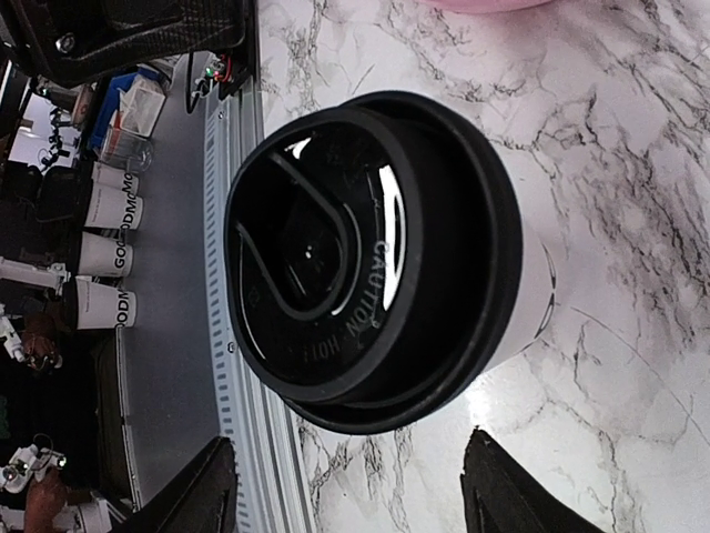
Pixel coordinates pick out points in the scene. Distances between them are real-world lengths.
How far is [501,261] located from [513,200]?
13mm

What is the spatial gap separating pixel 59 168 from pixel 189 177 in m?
2.200

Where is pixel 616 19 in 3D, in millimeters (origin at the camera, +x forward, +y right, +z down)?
(138, 143, -129)

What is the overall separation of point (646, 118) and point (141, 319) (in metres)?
0.643

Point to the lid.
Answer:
(356,255)

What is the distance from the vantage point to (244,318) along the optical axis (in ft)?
0.341

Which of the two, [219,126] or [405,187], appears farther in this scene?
[219,126]

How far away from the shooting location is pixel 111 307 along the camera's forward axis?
54.1 cm

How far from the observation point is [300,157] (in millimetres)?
95

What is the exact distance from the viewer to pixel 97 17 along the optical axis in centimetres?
8.4

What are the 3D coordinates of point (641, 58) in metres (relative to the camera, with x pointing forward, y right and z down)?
(0.130, 0.145, -0.101)

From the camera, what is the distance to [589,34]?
14.9cm

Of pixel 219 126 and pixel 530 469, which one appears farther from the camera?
pixel 219 126

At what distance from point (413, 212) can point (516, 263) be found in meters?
0.023

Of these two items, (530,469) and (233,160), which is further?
(233,160)

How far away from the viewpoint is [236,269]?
10.7 cm

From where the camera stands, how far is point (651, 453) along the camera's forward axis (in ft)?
0.366

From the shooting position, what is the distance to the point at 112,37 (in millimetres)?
88
